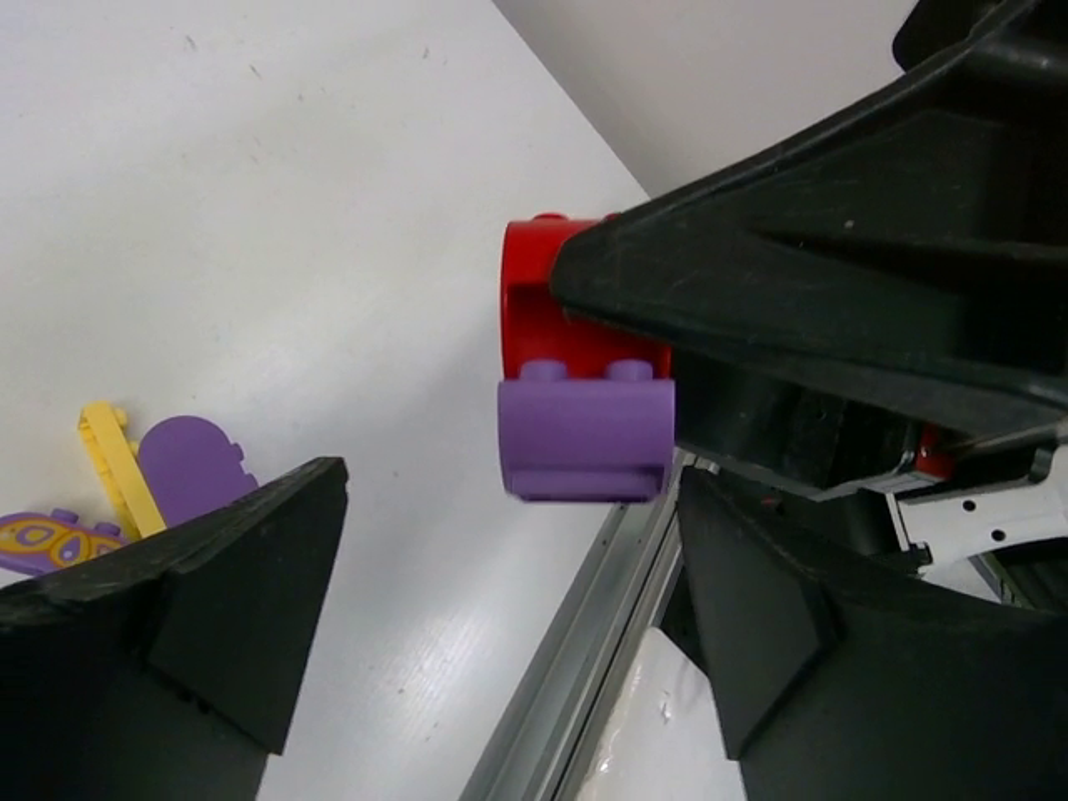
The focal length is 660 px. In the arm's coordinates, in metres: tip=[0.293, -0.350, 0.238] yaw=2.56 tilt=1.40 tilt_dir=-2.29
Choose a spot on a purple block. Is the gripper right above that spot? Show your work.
Purple block: pixel (579, 441)
Going straight down, the gripper lands at: (507, 479)
Error right in the image ≈ -0.011 m (measured in the arm's xy plane; from this camera angle, the point appears right of the landing spot)
Error up in the image ≈ -0.006 m (measured in the arm's xy plane; from this camera angle, the point appears above the landing spot)
Image right, in the arm's axes = (cos(yaw), sin(yaw)) = (cos(2.56), sin(2.56)) = (-0.836, 0.549)
Image up, in the arm's axes = (-sin(yaw), cos(yaw)) = (-0.549, -0.836)
Move = error right × image right + error up × image up = -0.011 × (-0.836, 0.549) + (-0.006) × (-0.549, -0.836) = (0.012, -0.001) m
Target = tip + move = (0.293, -0.350) + (0.012, -0.001) = (0.305, -0.351) m
Length of the move = √(0.012² + (-0.001)²) = 0.012 m
Lined up (within 0.02 m)? 0.012 < 0.02, so yes
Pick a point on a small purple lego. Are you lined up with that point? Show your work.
Small purple lego: pixel (39, 543)
Going straight down, the gripper lands at: (507, 479)
Error right in the image ≈ -0.086 m
Error up in the image ≈ 0.011 m (measured in the arm's xy plane; from this camera angle, the point appears below the landing spot)
Image right, in the arm's axes = (cos(yaw), sin(yaw)) = (cos(2.56), sin(2.56)) = (-0.836, 0.549)
Image up, in the arm's axes = (-sin(yaw), cos(yaw)) = (-0.549, -0.836)
Move = error right × image right + error up × image up = -0.086 × (-0.836, 0.549) + 0.011 × (-0.549, -0.836) = (0.066, -0.056) m
Target = tip + move = (0.293, -0.350) + (0.066, -0.056) = (0.359, -0.406) m
Length of the move = √(0.066² + (-0.056)²) = 0.087 m
Lined up (within 0.02 m)? 0.087 ≥ 0.02, so no
